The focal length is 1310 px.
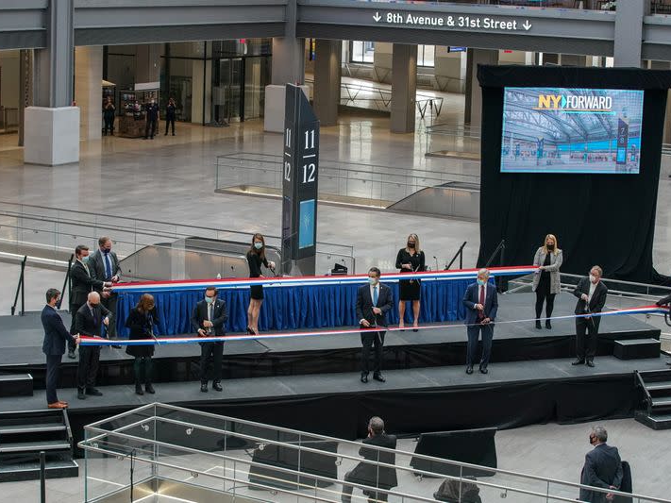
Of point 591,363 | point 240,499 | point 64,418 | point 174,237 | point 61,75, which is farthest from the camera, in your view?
point 61,75

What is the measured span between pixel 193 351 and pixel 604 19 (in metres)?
26.0

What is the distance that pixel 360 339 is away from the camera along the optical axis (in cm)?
1878

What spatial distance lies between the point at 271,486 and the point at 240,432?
2.67ft

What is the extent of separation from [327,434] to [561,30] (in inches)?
1044

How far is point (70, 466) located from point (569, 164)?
12015 millimetres

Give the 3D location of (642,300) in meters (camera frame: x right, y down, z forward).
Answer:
(5.00, 0.80, 21.29)

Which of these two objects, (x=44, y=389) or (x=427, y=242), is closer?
(x=44, y=389)

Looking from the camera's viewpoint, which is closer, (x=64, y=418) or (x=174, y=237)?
(x=64, y=418)

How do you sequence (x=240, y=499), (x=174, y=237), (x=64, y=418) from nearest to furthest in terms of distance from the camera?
1. (x=240, y=499)
2. (x=64, y=418)
3. (x=174, y=237)

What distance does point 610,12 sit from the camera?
40189mm

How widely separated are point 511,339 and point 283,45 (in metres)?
29.2

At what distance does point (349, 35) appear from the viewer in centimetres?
4515

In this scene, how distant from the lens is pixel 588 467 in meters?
13.4

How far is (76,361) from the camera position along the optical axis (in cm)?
1705

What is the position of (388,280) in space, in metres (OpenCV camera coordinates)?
(0.78, 0.43, 19.35)

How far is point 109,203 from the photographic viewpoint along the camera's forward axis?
3199 cm

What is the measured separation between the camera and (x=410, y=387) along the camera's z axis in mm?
17818

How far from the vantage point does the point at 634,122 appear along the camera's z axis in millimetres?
24034

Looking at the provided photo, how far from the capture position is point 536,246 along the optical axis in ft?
80.1

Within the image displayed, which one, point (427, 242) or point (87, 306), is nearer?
point (87, 306)

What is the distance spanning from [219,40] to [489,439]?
30387 millimetres

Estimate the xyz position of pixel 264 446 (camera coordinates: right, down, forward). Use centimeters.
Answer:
(-72, 198, 1331)
